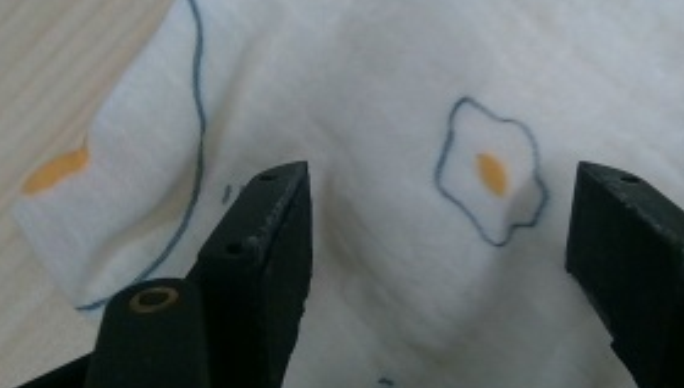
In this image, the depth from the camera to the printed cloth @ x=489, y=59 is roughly 11.9 centimeters.
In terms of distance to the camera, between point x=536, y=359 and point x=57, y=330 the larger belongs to point x=57, y=330.
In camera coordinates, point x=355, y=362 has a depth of 11.6 centimeters.
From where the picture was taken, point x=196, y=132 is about 12.4 centimeters away.
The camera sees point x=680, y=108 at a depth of 10.9 centimeters.
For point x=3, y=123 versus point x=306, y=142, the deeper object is point x=3, y=123.
